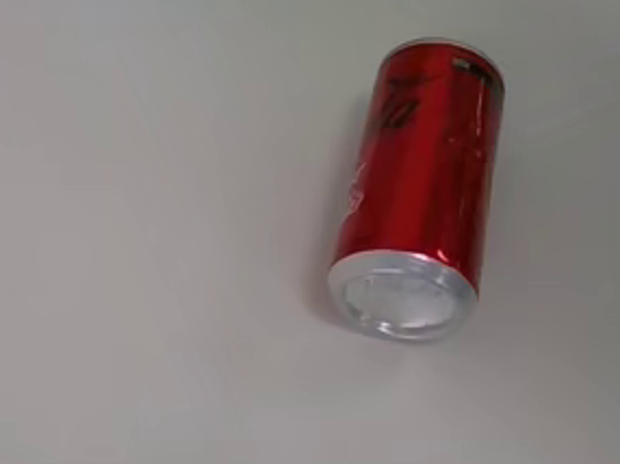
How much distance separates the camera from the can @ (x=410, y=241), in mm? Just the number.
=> 272
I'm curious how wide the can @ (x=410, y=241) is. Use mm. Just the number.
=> 47
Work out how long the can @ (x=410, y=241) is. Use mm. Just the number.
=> 111
